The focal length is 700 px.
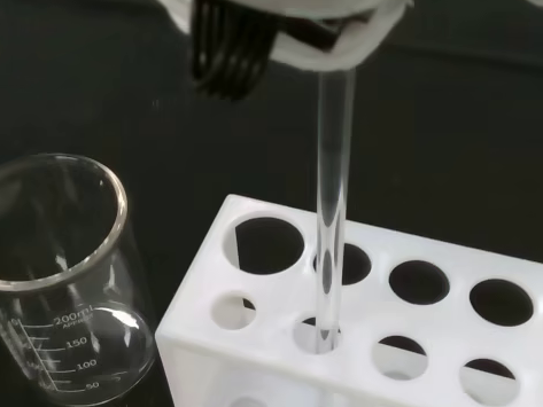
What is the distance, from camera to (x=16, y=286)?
243 millimetres

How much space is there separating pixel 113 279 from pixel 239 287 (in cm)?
5.1

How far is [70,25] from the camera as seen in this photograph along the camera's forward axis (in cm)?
52.2

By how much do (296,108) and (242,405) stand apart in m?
0.207

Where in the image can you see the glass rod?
(331, 212)

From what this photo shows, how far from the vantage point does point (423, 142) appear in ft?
1.388

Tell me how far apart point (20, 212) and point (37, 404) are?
9.0 cm

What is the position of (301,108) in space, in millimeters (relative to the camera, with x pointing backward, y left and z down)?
(-449, -19, -61)

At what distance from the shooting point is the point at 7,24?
20.74 inches

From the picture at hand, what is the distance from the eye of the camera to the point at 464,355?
0.232 m

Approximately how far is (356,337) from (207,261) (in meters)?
0.064

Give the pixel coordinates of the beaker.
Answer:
(48, 281)

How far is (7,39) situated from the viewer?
0.514 metres

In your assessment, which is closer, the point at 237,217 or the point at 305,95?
the point at 237,217

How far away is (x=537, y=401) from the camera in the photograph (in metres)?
0.219

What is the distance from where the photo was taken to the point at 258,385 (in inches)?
12.46

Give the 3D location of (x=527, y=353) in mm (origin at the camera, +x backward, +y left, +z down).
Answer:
(-232, -85, 50)

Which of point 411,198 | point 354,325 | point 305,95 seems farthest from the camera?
point 305,95

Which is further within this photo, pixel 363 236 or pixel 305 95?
pixel 305 95
